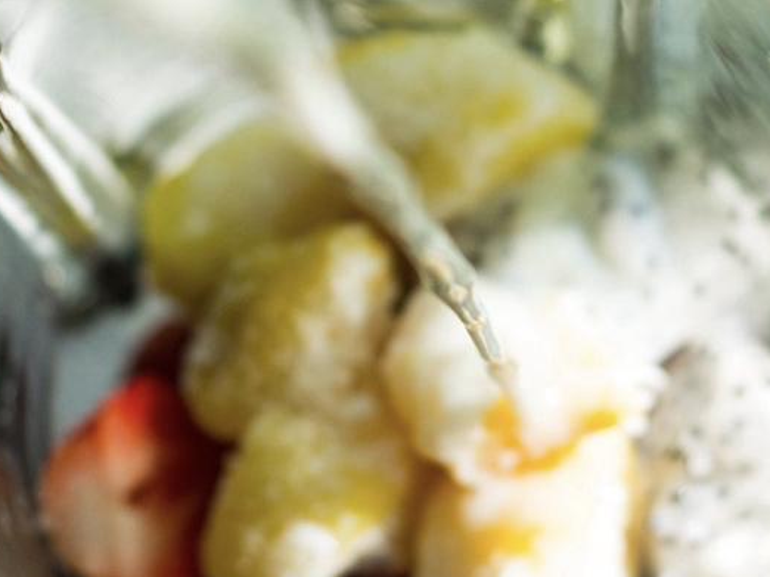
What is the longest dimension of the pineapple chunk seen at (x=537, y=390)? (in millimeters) Around 29 mm.
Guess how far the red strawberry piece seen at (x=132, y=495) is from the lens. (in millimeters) Around 245 mm.
